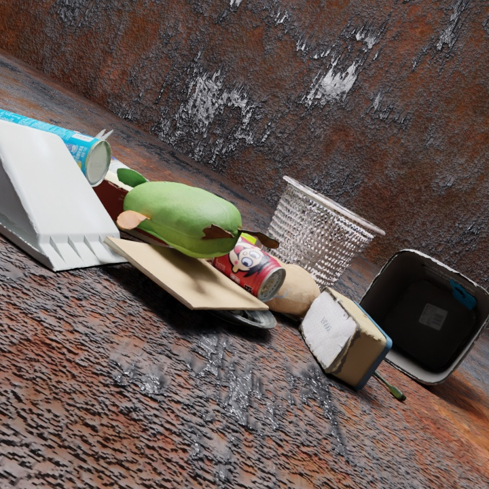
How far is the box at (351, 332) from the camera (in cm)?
88.8
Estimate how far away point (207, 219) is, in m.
0.818
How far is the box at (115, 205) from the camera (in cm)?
99.1
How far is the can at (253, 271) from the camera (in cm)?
90.9
